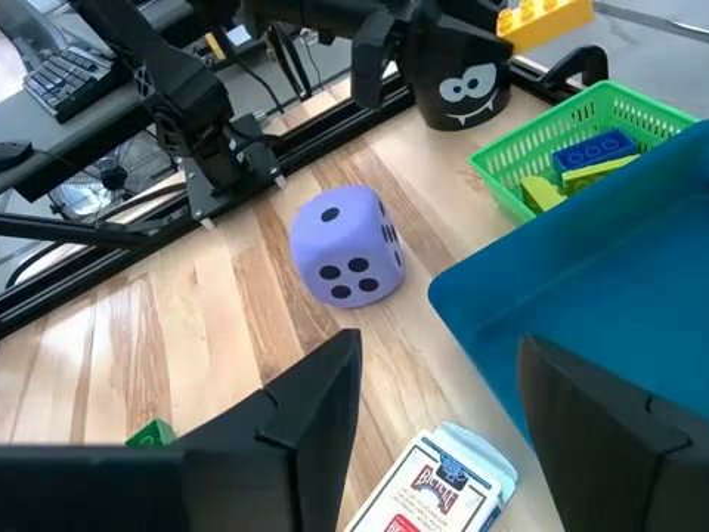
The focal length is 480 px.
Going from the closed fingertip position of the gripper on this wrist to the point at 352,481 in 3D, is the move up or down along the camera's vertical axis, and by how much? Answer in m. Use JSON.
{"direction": "down", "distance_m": 0.129}

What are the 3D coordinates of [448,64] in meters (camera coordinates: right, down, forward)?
(0.069, -0.148, 0.348)

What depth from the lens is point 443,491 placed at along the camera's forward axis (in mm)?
283

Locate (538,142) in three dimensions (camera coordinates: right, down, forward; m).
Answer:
(0.171, -0.115, 0.433)

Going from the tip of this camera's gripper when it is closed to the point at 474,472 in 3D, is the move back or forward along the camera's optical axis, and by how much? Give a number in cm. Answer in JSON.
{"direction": "forward", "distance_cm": 17.6}

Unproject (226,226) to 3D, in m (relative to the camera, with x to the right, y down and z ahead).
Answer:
(-0.159, -0.049, 0.617)

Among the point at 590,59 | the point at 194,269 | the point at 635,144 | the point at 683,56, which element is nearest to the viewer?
the point at 635,144

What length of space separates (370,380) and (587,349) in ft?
0.538

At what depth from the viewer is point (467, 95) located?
51.8cm

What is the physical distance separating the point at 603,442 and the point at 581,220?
31.2cm

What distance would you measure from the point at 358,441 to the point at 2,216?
0.483 metres

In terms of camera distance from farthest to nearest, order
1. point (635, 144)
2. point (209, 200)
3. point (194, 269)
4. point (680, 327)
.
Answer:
point (209, 200), point (194, 269), point (635, 144), point (680, 327)

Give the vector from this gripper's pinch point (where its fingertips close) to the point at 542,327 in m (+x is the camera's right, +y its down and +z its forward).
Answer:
(0.121, 0.027, 0.239)

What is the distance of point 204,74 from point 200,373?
31.9 cm

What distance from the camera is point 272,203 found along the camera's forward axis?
2.009 feet

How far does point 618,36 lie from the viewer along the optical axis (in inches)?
84.12

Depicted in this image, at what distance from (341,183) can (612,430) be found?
0.532 m

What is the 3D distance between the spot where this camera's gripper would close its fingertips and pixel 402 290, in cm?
32.3

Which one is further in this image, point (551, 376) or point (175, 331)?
point (175, 331)

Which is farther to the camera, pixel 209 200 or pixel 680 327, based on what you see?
pixel 209 200

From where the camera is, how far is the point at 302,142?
0.662 metres

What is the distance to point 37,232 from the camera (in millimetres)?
579

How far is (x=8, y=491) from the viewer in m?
0.038

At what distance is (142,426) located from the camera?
1.462 feet

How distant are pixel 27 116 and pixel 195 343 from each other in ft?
2.841

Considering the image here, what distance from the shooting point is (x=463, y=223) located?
45.3 centimetres

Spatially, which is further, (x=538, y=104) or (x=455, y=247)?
(x=538, y=104)
